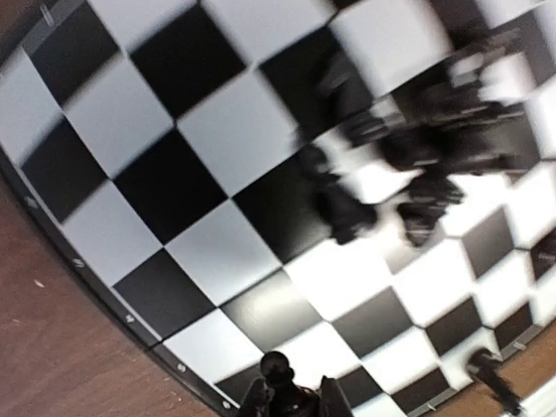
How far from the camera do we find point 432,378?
0.148 m

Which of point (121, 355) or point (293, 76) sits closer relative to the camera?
point (293, 76)

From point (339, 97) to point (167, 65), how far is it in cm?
5.7

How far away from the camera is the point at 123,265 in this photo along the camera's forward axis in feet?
0.393

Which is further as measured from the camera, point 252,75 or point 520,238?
point 520,238

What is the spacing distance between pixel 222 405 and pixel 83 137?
0.445 ft

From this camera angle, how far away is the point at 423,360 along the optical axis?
143 millimetres

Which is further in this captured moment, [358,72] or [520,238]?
[520,238]

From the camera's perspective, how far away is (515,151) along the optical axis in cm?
11.4

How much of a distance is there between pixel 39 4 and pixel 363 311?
0.178 metres

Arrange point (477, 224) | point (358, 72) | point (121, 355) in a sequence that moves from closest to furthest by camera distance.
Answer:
point (358, 72) < point (477, 224) < point (121, 355)

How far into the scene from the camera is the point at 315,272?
124mm

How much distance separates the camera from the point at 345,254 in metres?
0.122

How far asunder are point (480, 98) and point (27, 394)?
11.80 inches

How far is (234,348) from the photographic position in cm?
13.4

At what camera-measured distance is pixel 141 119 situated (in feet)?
0.342

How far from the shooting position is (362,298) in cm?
12.9

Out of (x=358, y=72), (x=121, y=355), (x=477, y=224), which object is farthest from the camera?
(x=121, y=355)

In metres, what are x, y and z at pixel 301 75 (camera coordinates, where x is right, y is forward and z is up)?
(0.007, 0.103, 0.043)

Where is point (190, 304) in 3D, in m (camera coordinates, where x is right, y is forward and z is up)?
(-0.035, 0.126, -0.038)

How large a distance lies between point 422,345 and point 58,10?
0.208 meters

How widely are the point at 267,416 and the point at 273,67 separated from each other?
4.02 inches

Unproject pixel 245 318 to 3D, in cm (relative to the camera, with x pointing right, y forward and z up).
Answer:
(-1.3, 12.9, -4.4)
